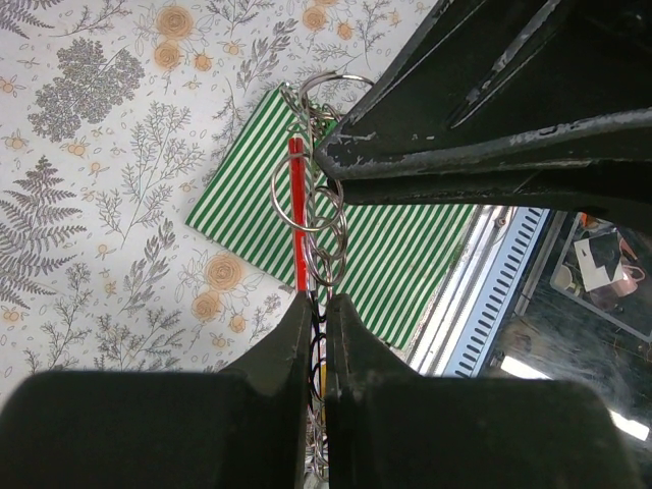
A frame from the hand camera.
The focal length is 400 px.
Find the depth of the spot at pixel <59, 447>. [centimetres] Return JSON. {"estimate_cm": 3.0}
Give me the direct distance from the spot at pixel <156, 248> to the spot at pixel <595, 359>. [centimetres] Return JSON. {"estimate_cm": 54.3}
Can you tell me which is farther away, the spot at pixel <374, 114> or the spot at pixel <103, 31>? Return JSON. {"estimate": "spot at pixel <103, 31>"}
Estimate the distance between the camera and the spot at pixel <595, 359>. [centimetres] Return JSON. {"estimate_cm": 49.3}
